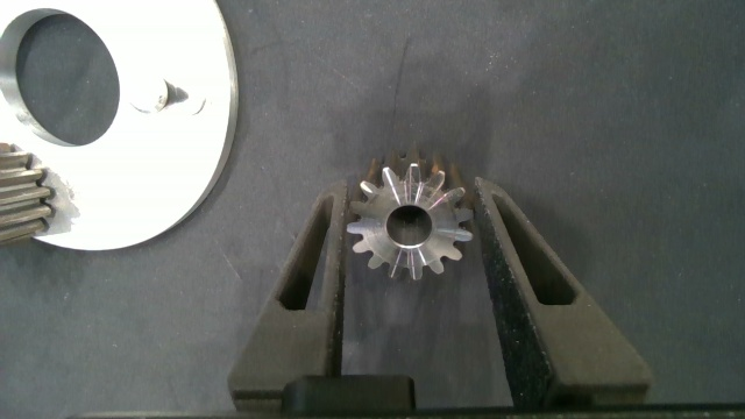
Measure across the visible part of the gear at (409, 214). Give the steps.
Real size ~ 3.6 cm
Edges: (409, 165), (409, 275)
Size in the image = 275 - 165 = 110 px
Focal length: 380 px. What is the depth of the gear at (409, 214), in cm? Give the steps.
Distance from the camera = focal length * real size / size in the image = 380 * 3.6 / 110 = 12.4 cm
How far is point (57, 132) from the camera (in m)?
0.157
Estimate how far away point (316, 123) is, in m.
0.146
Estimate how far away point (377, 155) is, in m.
0.146
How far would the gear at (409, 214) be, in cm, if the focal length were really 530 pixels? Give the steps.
Distance from the camera = focal length * real size / size in the image = 530 * 3.6 / 110 = 17.3 cm
